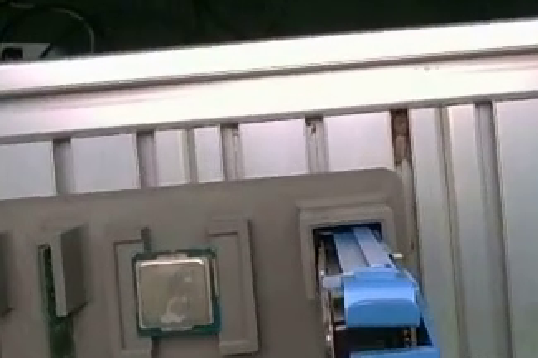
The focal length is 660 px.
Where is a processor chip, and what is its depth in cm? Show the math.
Location: (174, 280)
Opposite edges: (173, 252), (178, 331)
Size in the image = √((178 − 173)² + (331 − 252)²) = 79 px
Physical size ≈ 3.5 cm
Depth = focal length × physical size ÷ size in the image = 660 × 3.5 ÷ 79 = 29.2 cm
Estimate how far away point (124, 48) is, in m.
1.138
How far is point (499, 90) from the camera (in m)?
0.308
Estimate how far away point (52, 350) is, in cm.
27.4
